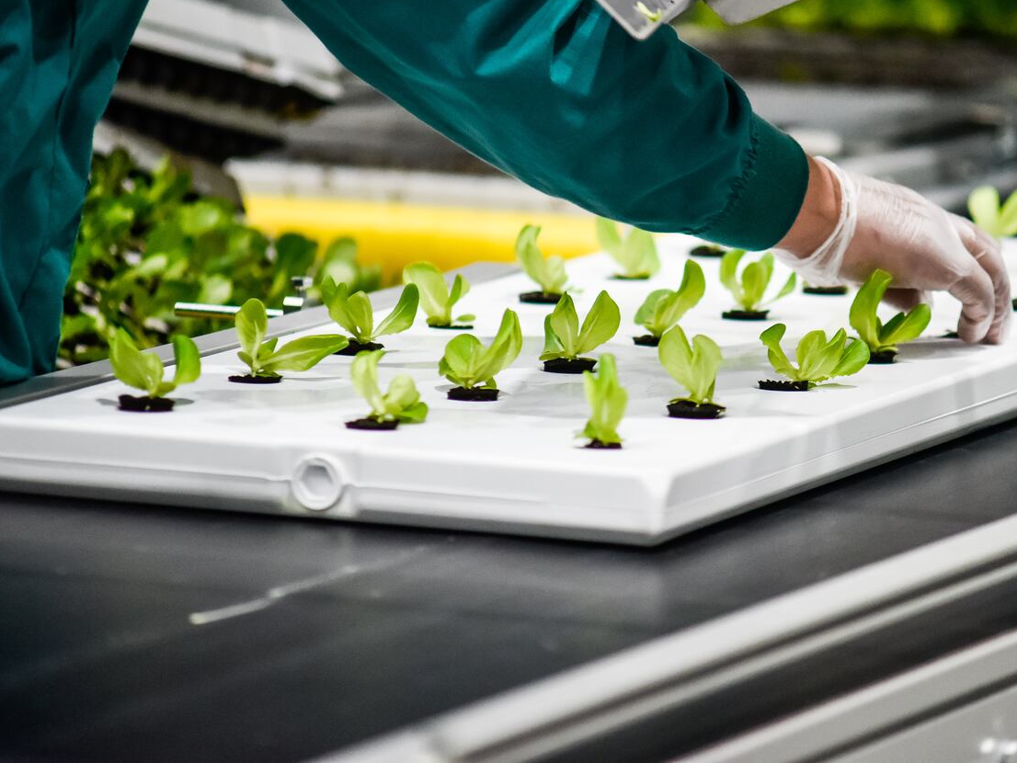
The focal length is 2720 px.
Q: Is the white latex glove more than 0.04 m wide, edge to edge?
A) No B) Yes
A: B
Q: How long is the teal cuff of sleeve, measured along its longest visible side?
A) 0.10 m B) 0.06 m
A: A
Q: How far off is the white foam growing tray from whoever took this picture?
A) 0.51 m B) 1.02 m C) 4.13 m D) 2.06 m
A: D
